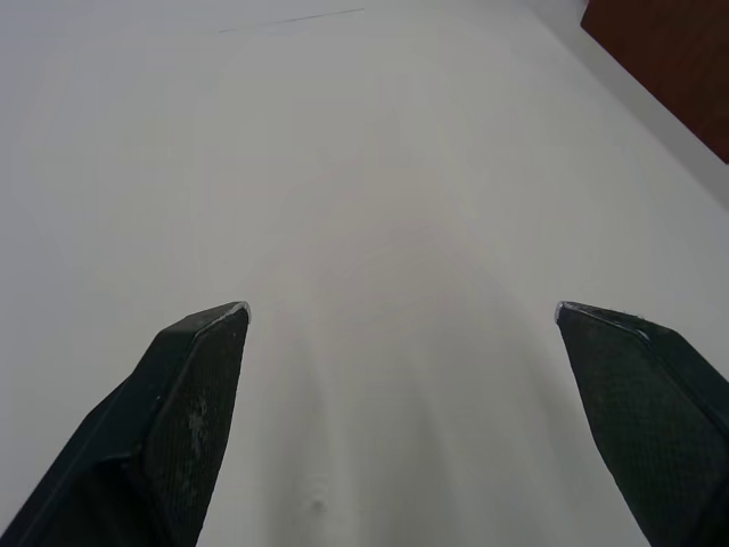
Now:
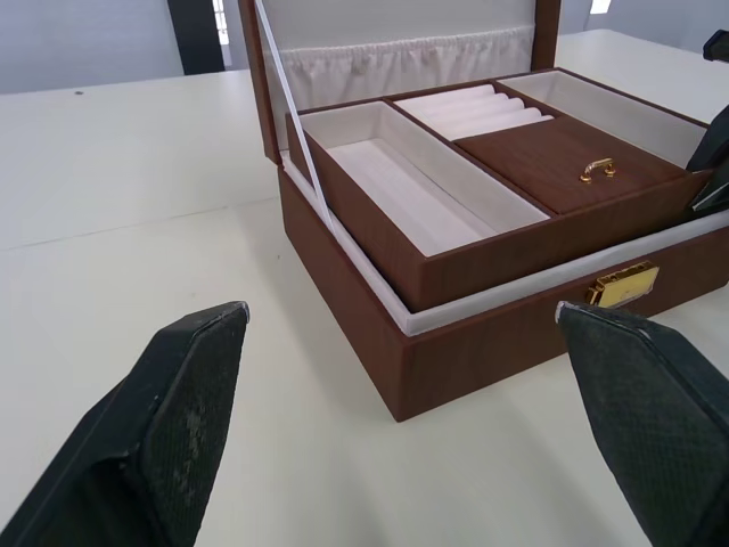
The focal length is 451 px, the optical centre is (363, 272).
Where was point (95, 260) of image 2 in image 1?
[373, 47]
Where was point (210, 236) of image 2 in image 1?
[491, 26]
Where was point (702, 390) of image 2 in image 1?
on the gripper
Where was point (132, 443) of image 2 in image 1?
on the gripper
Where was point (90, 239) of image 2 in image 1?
[351, 22]
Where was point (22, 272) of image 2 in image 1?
[298, 57]
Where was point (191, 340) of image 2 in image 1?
on the gripper
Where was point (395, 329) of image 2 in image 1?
out of view
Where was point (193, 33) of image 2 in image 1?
out of view
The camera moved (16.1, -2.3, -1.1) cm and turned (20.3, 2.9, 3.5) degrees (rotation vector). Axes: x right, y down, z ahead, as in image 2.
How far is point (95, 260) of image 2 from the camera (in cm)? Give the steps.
In image 1: (373, 47)
Lens distortion: small
Without the rotation = (373, 47) rotated by (-20.3, -2.9, -3.5) degrees = (342, 223)
Disparity in x = 342 - 95 = 247 px
Pixels from centre = 342 - 363 = -21 px
Depth = (focal length * move right - pixels from centre * move ahead) / disparity = (451 * 16.1 - (-21) * (-1.1)) / 247 = (7261.1 - 23.1) / 247 = 7238 / 247 = 29.3 cm
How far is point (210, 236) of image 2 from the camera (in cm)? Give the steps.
In image 1: (491, 26)
Lens distortion: small
Without the rotation = (491, 26) rotated by (-20.3, -2.9, -3.5) degrees = (445, 202)
Disparity in x = 445 - 210 = 235 px
Pixels from centre = 445 - 363 = 82 px
Depth = (focal length * move right - pixels from centre * move ahead) / disparity = (451 * 16.1 - 82 * (-1.1)) / 235 = (7261.1 - (-90.2)) / 235 = 7351.3 / 235 = 31.3 cm
